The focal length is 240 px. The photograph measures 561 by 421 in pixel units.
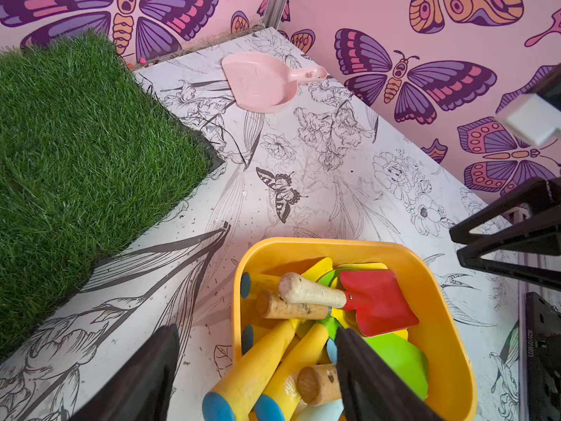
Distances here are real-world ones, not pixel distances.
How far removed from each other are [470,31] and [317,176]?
0.375 m

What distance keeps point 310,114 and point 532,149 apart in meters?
0.426

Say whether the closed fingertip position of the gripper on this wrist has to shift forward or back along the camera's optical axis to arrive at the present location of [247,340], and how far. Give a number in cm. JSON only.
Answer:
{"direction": "forward", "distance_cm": 9.9}

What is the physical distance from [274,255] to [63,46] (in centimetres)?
34.6

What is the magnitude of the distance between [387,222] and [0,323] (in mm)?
459

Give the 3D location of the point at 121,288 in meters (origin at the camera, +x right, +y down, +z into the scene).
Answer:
(-0.156, 0.071, 0.218)

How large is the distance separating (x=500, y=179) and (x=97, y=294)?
74.1 centimetres

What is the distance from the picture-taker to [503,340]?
38.2 cm

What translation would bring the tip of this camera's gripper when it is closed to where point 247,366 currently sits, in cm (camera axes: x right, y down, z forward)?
(-1.3, 4.7, 6.0)

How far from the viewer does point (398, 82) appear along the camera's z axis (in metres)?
0.550

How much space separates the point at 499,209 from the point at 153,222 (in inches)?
13.27

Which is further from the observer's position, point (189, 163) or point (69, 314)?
point (189, 163)

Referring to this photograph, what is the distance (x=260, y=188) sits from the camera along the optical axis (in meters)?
0.335

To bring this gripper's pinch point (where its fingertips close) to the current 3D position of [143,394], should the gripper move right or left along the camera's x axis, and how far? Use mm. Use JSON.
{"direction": "left", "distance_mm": 34}

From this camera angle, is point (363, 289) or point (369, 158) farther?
point (369, 158)

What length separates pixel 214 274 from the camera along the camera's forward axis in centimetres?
25.9

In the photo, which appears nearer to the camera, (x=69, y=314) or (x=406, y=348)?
(x=69, y=314)

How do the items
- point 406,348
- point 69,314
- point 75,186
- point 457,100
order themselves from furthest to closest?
point 457,100 → point 406,348 → point 75,186 → point 69,314

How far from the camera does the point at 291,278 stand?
186 millimetres

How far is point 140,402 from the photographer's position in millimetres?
70

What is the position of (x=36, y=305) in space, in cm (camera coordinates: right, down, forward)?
(-19.5, 7.1, 17.2)

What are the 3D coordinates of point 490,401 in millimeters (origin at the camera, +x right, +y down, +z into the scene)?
(259, 222, 326)

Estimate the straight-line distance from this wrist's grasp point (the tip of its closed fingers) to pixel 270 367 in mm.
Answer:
87

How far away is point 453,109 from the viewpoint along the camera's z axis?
0.527 metres

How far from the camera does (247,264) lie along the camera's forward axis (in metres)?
0.203

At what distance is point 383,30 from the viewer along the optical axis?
510mm

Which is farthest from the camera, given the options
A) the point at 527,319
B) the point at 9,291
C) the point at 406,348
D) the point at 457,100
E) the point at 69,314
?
the point at 457,100
